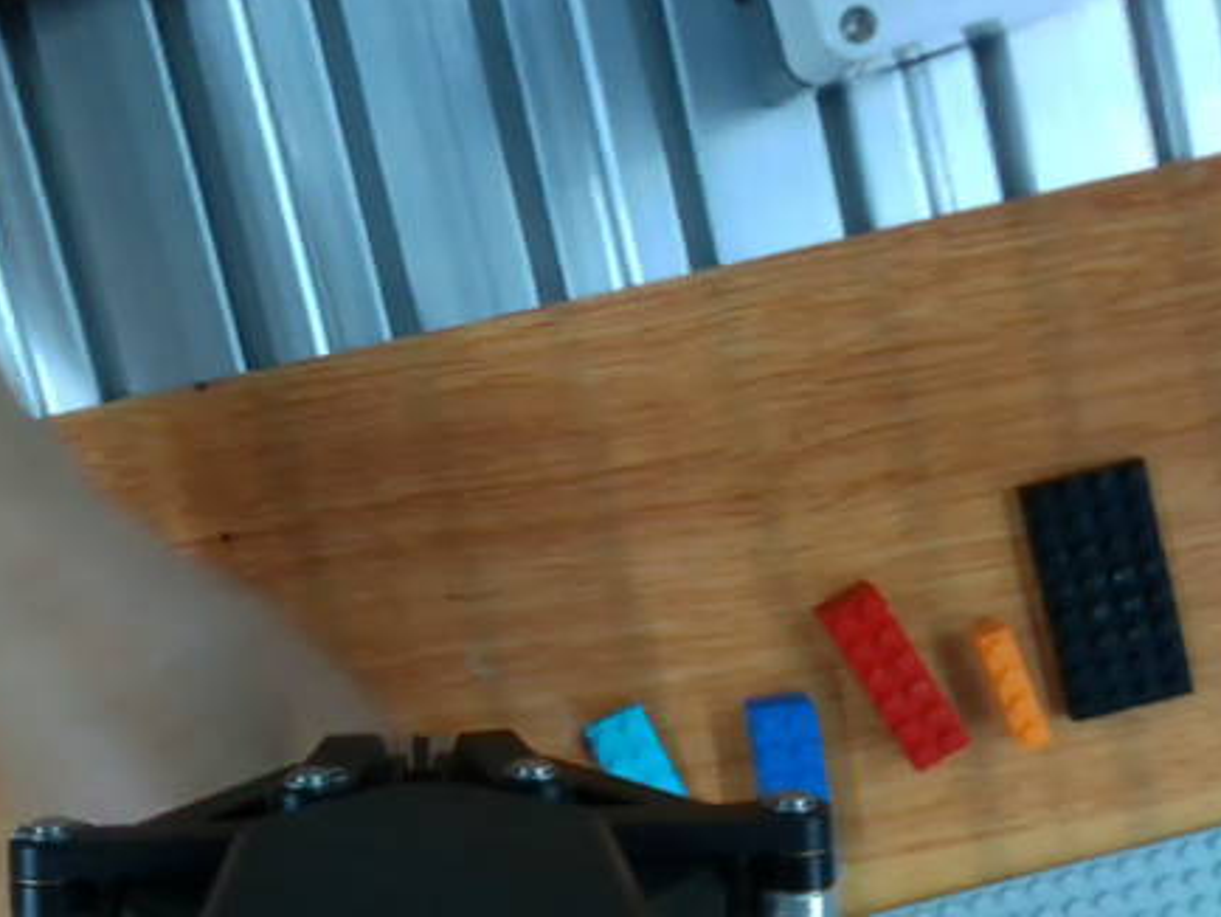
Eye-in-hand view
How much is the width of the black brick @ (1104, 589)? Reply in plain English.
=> Close to 0.033 metres.
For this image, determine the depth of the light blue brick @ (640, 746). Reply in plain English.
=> 0.336 metres or so.
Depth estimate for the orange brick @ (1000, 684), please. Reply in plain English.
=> The depth is 0.326 metres.
